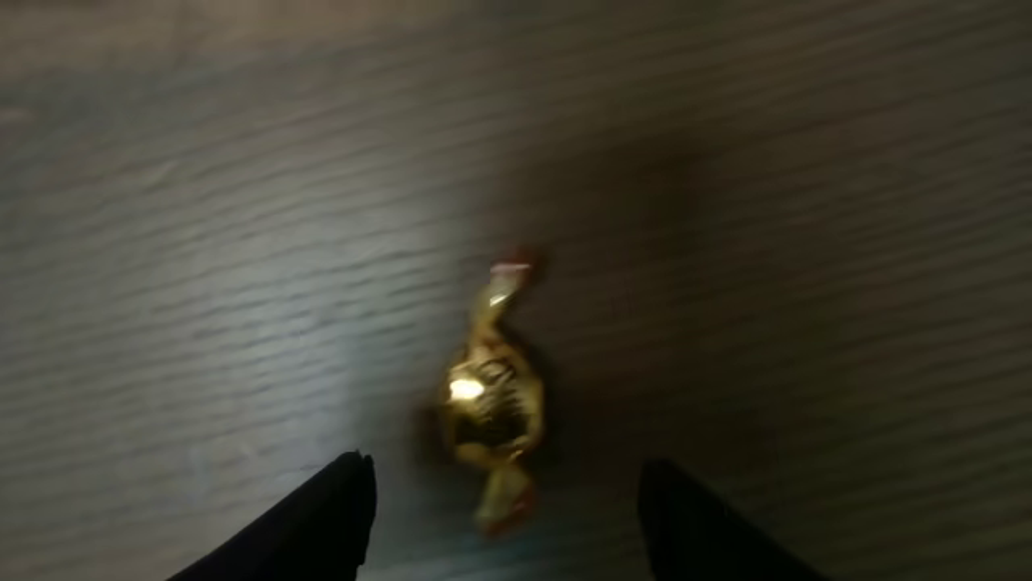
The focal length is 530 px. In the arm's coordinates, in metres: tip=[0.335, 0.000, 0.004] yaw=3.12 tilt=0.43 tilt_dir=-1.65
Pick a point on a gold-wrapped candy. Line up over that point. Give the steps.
Gold-wrapped candy: at (492, 402)
Where the gripper would land: (514, 446)
Error right in the image ≈ -0.005 m
Error up in the image ≈ 0.009 m
Image right, in the arm's axes = (cos(yaw), sin(yaw)) = (cos(3.12), sin(3.12)) = (-1.000, 0.022)
Image up, in the arm's axes = (-sin(yaw), cos(yaw)) = (-0.022, -1.000)
Move = error right × image right + error up × image up = -0.005 × (-1.000, 0.022) + 0.009 × (-0.022, -1.000) = (0.005, -0.009) m
Target = tip + move = (0.335, 0.000) + (0.005, -0.009) = (0.340, -0.009) m
Length of the move = √(0.005² + (-0.009)²) = 0.010 m
Lined up to begin with (within 0.02 m)? 0.010 < 0.02, so yes
